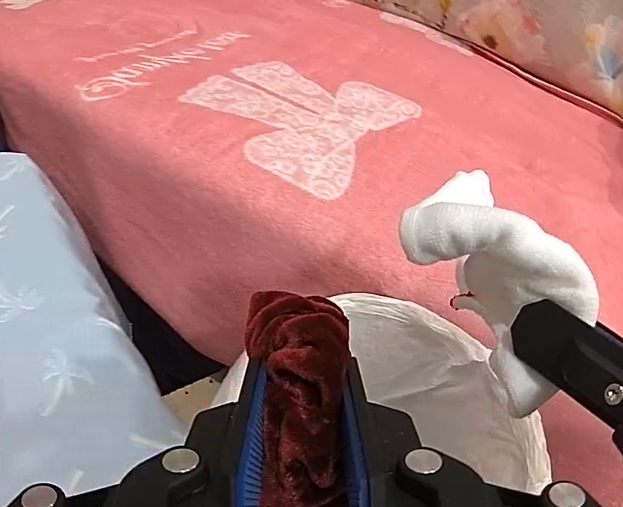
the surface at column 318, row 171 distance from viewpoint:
43.8 cm
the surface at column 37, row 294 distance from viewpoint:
32.3 cm
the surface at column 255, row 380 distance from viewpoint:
10.6 cm
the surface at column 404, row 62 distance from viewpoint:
68.9 cm
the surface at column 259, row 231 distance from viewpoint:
41.0 cm
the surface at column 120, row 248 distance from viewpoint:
53.1 cm
